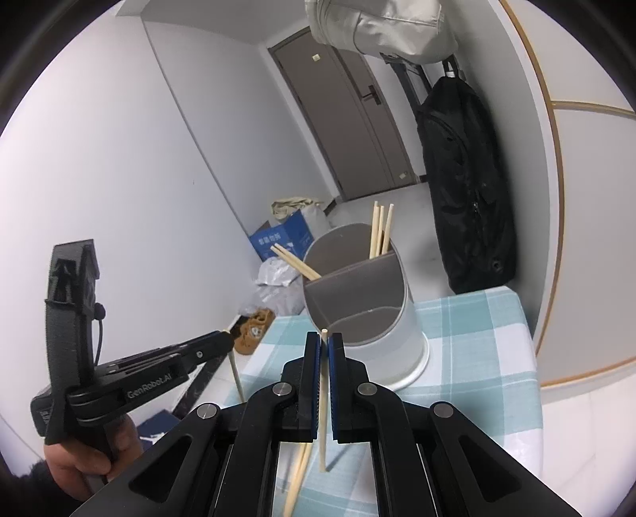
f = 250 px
farther item, the spot at pixel (425, 183) vs the holder at (397, 326) ... The spot at pixel (425, 183).
depth diff the spot at pixel (168, 119) - the spot at pixel (217, 354) ... 788 millimeters.
distance from camera to the spot at pixel (326, 111) ... 2077 millimeters.
the spot at pixel (196, 319) observed depth ... 1093 millimeters.
distance camera to the spot at pixel (344, 129) ... 2147 millimeters.
